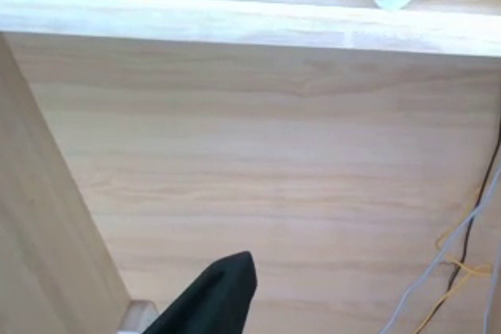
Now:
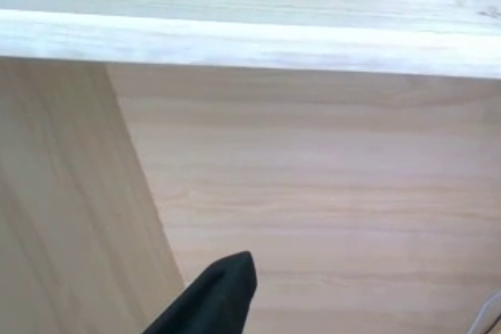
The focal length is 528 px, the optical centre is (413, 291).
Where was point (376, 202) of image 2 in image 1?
[298, 190]
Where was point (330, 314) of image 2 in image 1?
[266, 302]
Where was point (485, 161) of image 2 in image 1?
[401, 149]
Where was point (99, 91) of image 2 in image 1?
[4, 75]
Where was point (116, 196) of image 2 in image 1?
[27, 180]
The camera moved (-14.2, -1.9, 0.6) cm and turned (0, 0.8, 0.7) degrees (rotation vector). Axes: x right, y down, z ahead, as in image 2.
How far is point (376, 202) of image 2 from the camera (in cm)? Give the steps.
In image 1: (298, 190)
Lens distortion: small
Without the rotation = (298, 190) rotated by (0, -0.8, -0.7) degrees = (289, 191)
Parallax in x = 289 − 376 = -87 px
Pixels from centre = 289 − 413 = -124 px
Depth = (focal length × move right − pixels from centre × move ahead) / parallax = (528 × (-14.2) − (-124) × 0.6) / (-87) = (-7497.6 − (-74.4)) / (-87) = -7423.2 / (-87) = 85.3 cm
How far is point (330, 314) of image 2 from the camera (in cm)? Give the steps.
In image 1: (266, 302)
Lens distortion: small
Without the rotation = (266, 302) rotated by (0, -0.8, -0.7) degrees = (258, 304)
Parallax in x = 258 − 330 = -72 px
Pixels from centre = 258 − 413 = -155 px
Depth = (focal length × move right − pixels from centre × move ahead) / parallax = (528 × (-14.2) − (-155) × 0.6) / (-72) = (-7497.6 − (-93)) / (-72) = -7404.6 / (-72) = 102.8 cm
